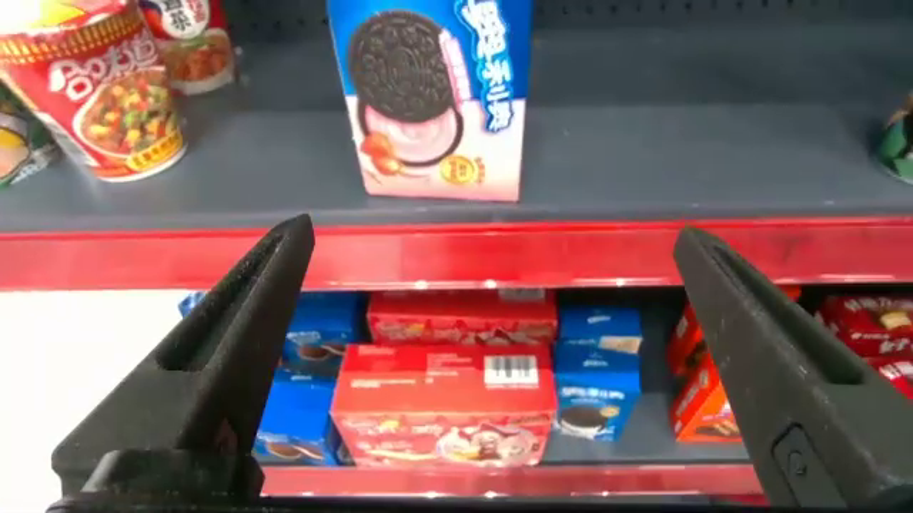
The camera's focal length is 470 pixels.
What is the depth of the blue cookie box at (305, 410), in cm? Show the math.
Real span ~ 10.8 cm
Edges: (300, 464), (309, 377)
Apparent span = sqrt((309 - 300)**2 + (464 - 377)**2) = 87 px
Distance from the camera = focal length * real span / apparent span = 470 * 10.8 / 87 = 58.3 cm
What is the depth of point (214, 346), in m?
0.084
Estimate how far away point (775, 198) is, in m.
0.280
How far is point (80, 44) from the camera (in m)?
0.248
